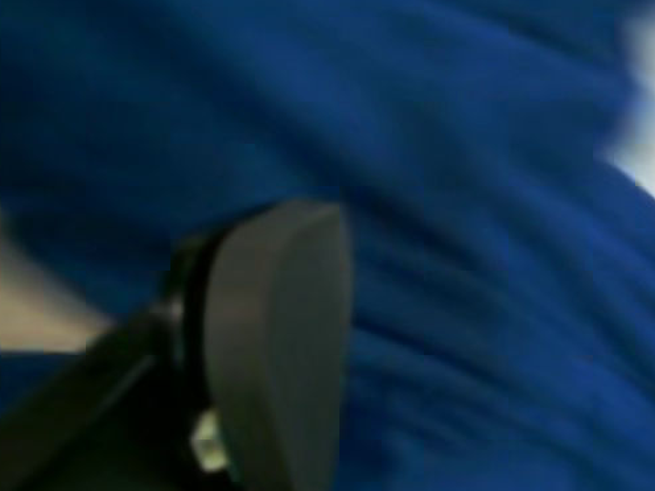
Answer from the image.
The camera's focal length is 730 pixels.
point (526,469) depth from viewpoint: 23 centimeters.
lens-to-point (588,185) distance: 26 centimeters.
camera depth of point (480,432): 24 centimeters.
depth of point (367,487): 24 centimeters.
depth to point (222,120): 27 centimeters.
camera depth of point (597,423): 24 centimeters.
range point (588,185) to point (526,469): 11 centimeters.
point (396,469) depth: 24 centimeters.
